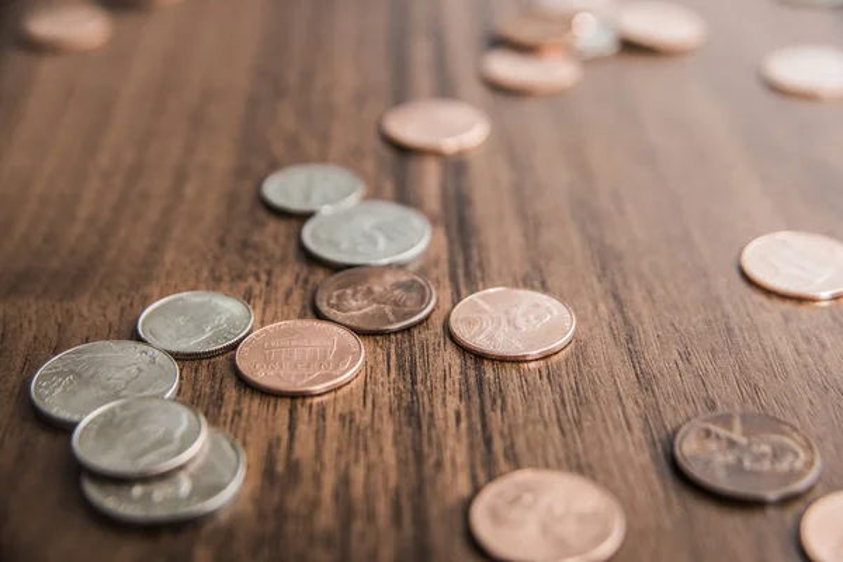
**The shiny copper coin at (746, 455) — depth in inches?**
Estimated at 7.3 inches.

**Before I go further, how long is the shiny copper coin at (746, 455) in inches?**
Looks like 0.8 inches.

